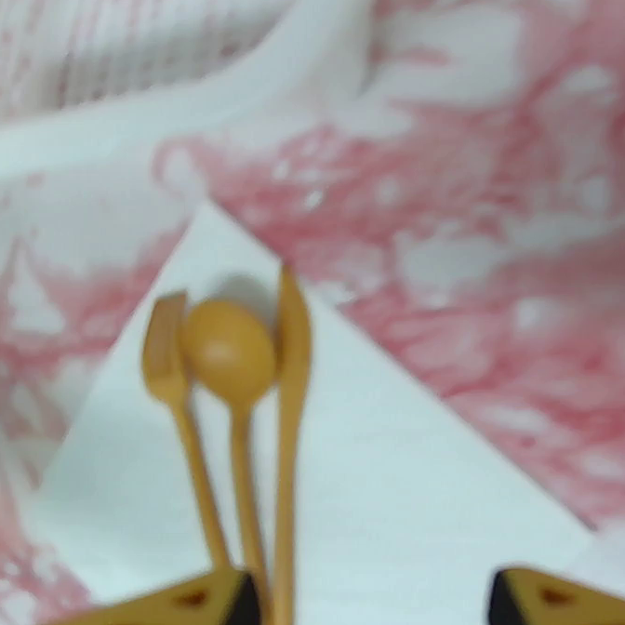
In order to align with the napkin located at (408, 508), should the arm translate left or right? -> right
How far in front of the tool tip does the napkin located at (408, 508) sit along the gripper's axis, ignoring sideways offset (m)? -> around 0.101 m
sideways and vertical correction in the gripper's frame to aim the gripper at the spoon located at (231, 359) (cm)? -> left by 5.5 cm, down by 3.9 cm
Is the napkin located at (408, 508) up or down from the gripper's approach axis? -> down
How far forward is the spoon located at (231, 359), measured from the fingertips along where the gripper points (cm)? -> around 13.2 cm
